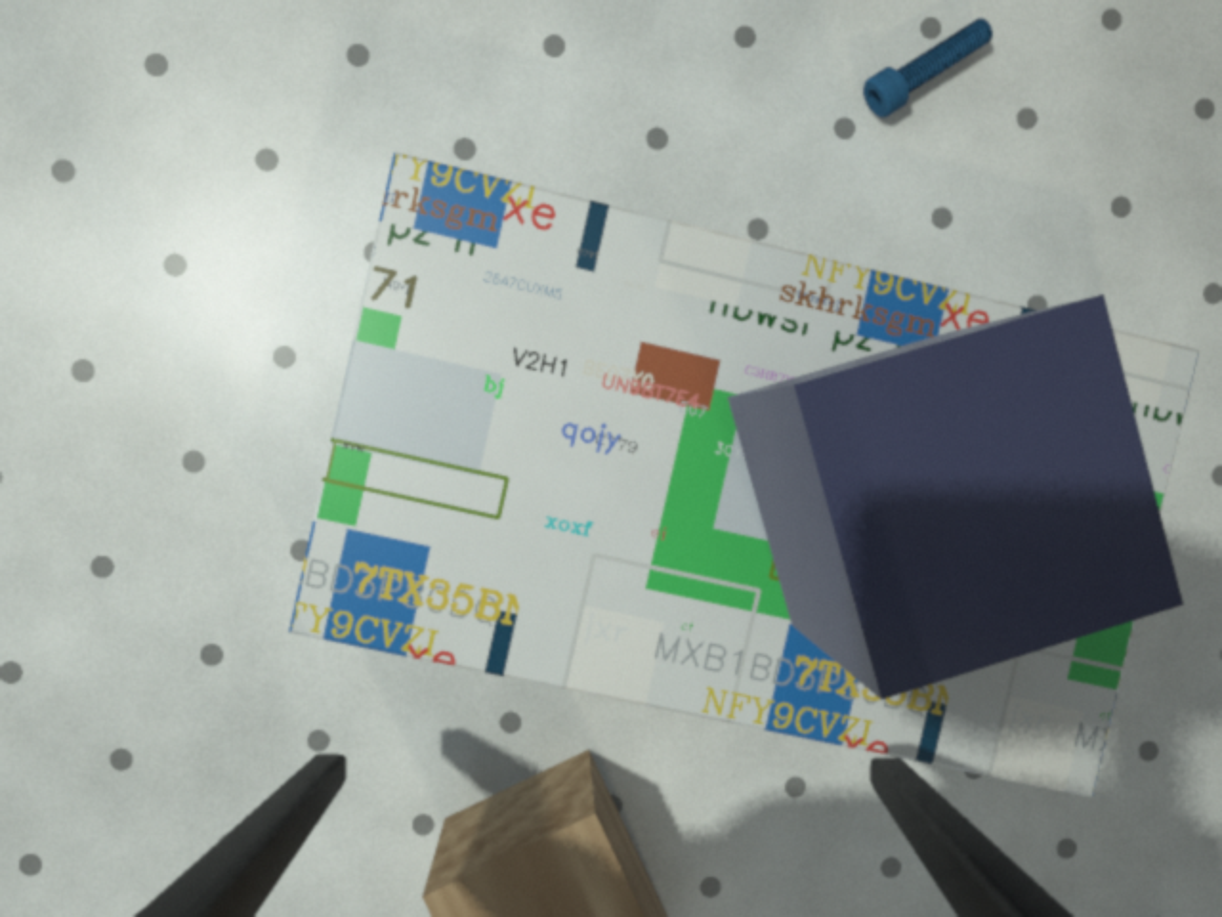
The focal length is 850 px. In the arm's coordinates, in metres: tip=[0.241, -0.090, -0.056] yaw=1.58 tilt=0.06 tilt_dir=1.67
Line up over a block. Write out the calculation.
Block: at (541, 853)
Where the gripper would land: (597, 697)
Error right in the image ≈ -0.011 m
Error up in the image ≈ -0.019 m
Image right, in the arm's axes = (cos(yaw), sin(yaw)) = (cos(1.58), sin(1.58)) = (-0.009, 1.000)
Image up, in the arm's axes = (-sin(yaw), cos(yaw)) = (-1.000, -0.009)
Move = error right × image right + error up × image up = -0.011 × (-0.009, 1.000) + (-0.019) × (-1.000, -0.009) = (0.019, -0.011) m
New position = tip + move = (0.241, -0.090) + (0.019, -0.011) = (0.260, -0.101) m
Length of the move = √(0.019² + (-0.011)²) = 0.022 m
Lined up to begin with (within 0.02 m)? 0.022 ≥ 0.02, so no
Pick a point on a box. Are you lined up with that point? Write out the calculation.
Box: at (625, 482)
Where the gripper would land: (597, 697)
Error right in the image ≈ 0.004 m
Error up in the image ≈ 0.051 m
Image right, in the arm's axes = (cos(yaw), sin(yaw)) = (cos(1.58), sin(1.58)) = (-0.009, 1.000)
Image up, in the arm's axes = (-sin(yaw), cos(yaw)) = (-1.000, -0.009)
Move = error right × image right + error up × image up = 0.004 × (-0.009, 1.000) + 0.051 × (-1.000, -0.009) = (-0.051, 0.004) m
New position = tip + move = (0.241, -0.090) + (-0.051, 0.004) = (0.190, -0.086) m
Length of the move = √((-0.051)² + 0.004²) = 0.051 m
Lined up (within 0.02 m)? 0.051 ≥ 0.02, so no
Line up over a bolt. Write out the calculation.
Bolt: at (923, 69)
Where the gripper would land: (597, 697)
Error right in the image ≈ 0.071 m
Error up in the image ≈ 0.140 m
Image right, in the arm's axes = (cos(yaw), sin(yaw)) = (cos(1.58), sin(1.58)) = (-0.009, 1.000)
Image up, in the arm's axes = (-sin(yaw), cos(yaw)) = (-1.000, -0.009)
Move = error right × image right + error up × image up = 0.071 × (-0.009, 1.000) + 0.140 × (-1.000, -0.009) = (-0.141, 0.070) m
New position = tip + move = (0.241, -0.090) + (-0.141, 0.070) = (0.100, -0.020) m
Length of the move = √((-0.141)² + 0.070²) = 0.157 m
Lined up to begin with (within 0.02 m)? 0.157 ≥ 0.02, so no
